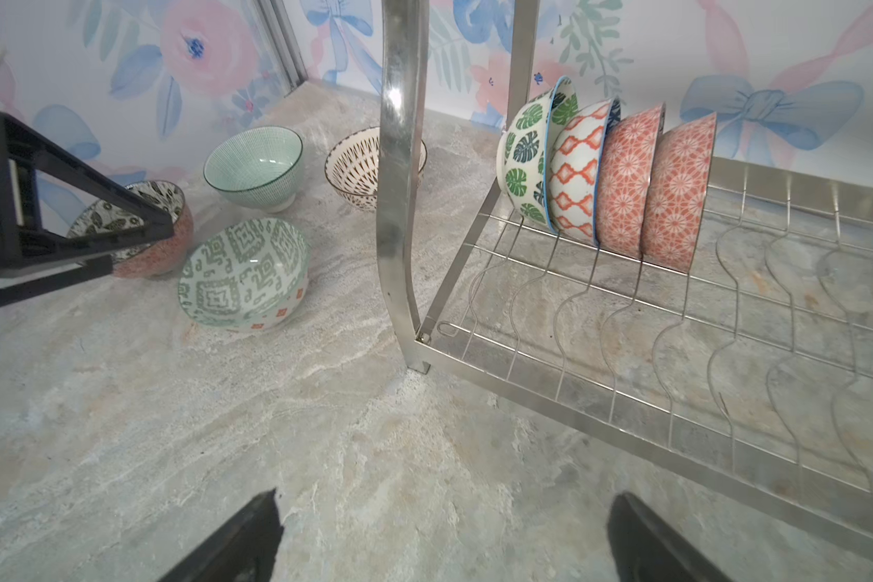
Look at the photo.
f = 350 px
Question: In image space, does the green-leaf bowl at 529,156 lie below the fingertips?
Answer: no

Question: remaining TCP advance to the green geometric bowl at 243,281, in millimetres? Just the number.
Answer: 285

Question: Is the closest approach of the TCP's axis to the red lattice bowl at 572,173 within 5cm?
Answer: no

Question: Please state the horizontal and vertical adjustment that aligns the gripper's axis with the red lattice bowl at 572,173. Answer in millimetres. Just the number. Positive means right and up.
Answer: 104, 55

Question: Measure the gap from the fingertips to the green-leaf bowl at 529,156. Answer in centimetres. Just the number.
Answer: 26.0

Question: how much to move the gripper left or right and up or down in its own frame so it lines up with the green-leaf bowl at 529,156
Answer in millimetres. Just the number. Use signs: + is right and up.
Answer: 72, 66

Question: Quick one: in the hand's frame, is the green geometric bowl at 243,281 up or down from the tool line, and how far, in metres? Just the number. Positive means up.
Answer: -0.052

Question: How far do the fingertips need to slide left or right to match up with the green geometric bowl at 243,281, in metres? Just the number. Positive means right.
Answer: -0.208

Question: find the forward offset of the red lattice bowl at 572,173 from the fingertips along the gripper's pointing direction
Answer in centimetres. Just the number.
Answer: 22.9

